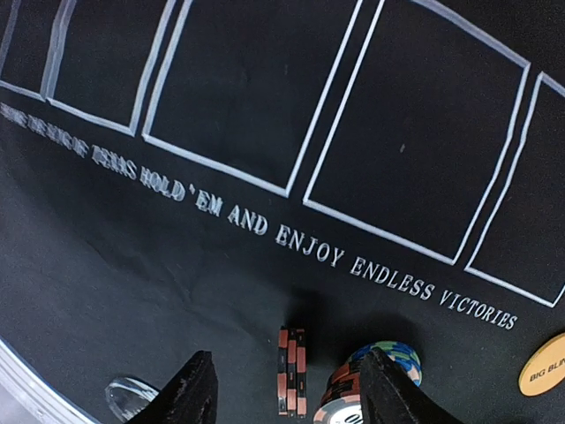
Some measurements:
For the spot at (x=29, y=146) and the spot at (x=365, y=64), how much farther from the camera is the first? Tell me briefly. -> By about 0.034m.
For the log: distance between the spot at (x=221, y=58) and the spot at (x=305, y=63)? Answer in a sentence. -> It comes to 0.034m.
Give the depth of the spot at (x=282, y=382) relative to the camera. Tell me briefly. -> Looks like 0.100m.
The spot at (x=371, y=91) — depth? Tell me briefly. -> About 0.104m.
